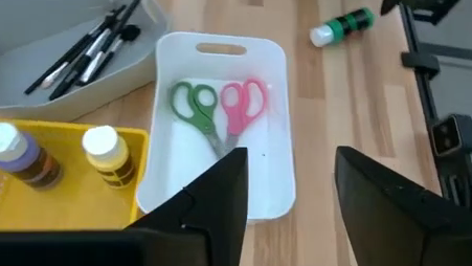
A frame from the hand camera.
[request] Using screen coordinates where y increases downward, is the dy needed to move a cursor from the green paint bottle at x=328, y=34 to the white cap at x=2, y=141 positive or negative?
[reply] positive
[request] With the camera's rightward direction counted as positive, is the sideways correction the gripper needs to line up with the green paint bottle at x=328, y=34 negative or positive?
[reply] positive
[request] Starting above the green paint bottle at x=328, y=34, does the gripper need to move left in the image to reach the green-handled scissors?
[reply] yes
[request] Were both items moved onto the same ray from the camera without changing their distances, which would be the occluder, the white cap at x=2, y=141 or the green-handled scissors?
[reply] the white cap
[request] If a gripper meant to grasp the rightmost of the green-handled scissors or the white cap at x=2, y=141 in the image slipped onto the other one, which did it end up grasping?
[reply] the white cap
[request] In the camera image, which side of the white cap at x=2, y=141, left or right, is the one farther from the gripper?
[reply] left
